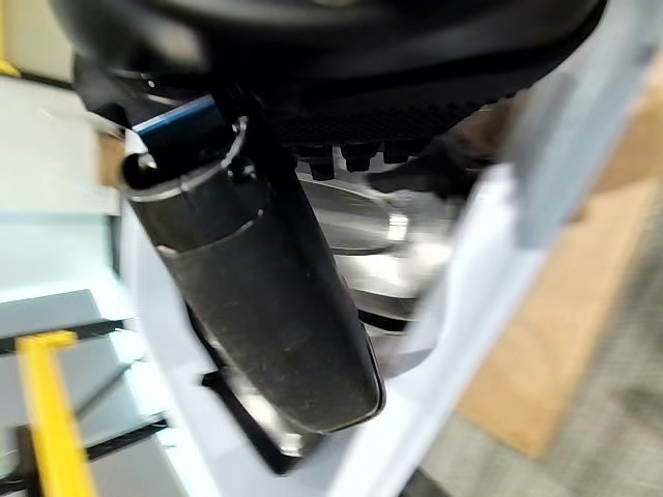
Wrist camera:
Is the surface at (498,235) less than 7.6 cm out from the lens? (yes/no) No
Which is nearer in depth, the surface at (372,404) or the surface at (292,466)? The surface at (372,404)
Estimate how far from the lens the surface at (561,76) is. 10 cm
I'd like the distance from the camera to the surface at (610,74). 10 cm
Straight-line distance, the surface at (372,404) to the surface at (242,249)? 6 cm
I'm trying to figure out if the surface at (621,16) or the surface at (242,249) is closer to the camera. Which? The surface at (242,249)
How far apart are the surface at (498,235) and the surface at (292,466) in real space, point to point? 27 cm
